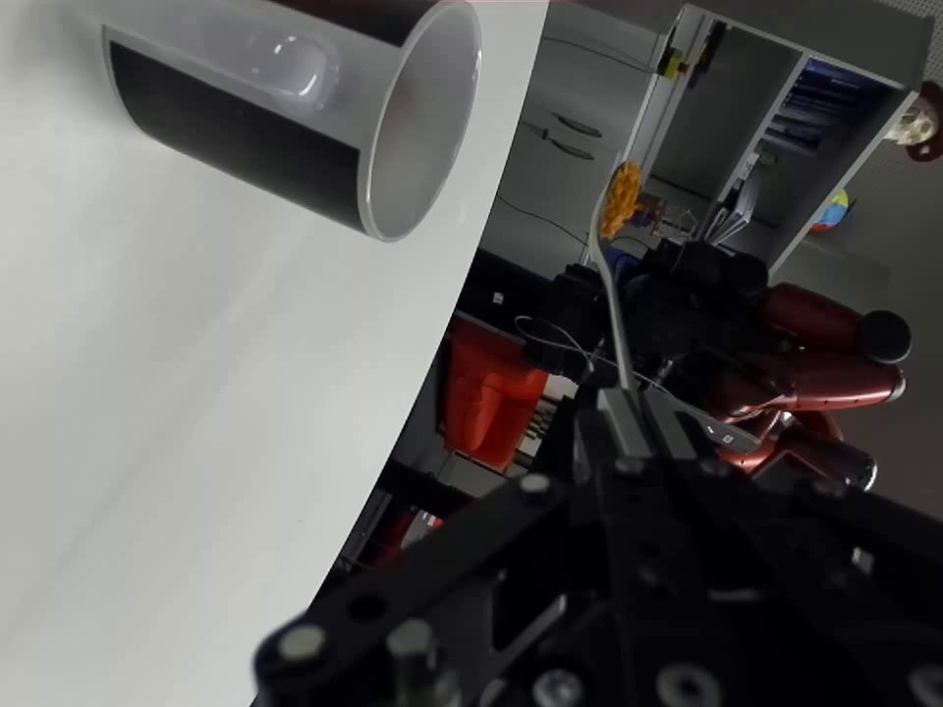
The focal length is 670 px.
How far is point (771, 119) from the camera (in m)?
2.442
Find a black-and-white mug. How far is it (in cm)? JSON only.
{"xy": [307, 91], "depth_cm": 18.8}
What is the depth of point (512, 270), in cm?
202.0
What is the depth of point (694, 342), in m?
1.785
